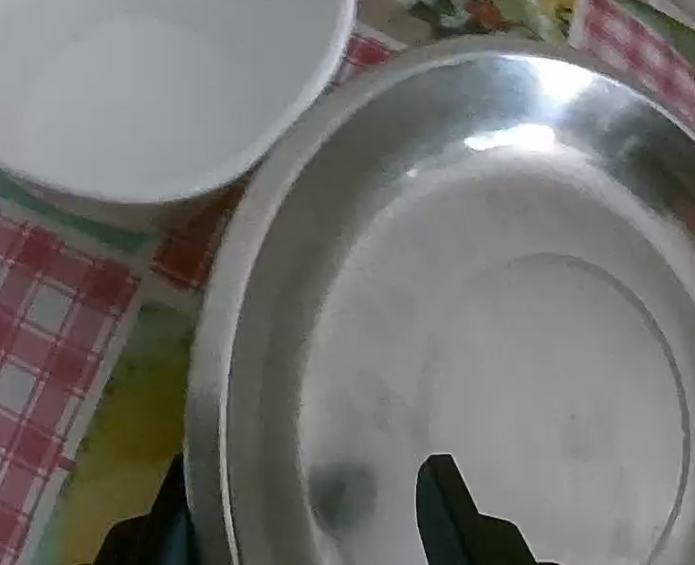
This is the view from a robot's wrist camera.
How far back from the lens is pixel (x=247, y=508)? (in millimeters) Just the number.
122
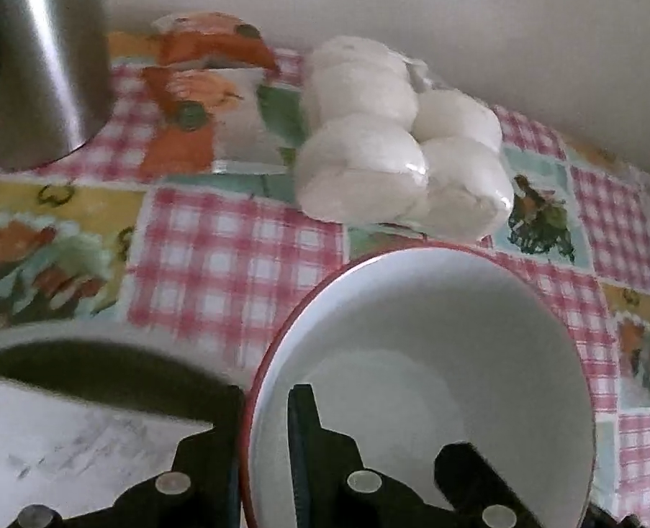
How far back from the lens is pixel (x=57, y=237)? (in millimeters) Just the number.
234
